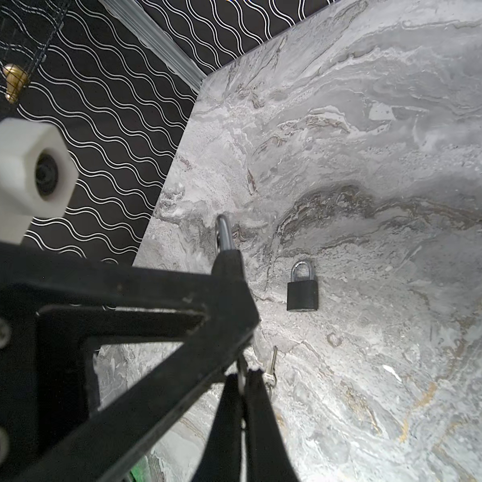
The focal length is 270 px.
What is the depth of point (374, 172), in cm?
28.0
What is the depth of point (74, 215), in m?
0.56
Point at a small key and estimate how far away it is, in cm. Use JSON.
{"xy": [272, 378], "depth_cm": 27.3}
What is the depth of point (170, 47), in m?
0.66
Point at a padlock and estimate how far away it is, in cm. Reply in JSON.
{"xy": [301, 288], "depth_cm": 27.6}
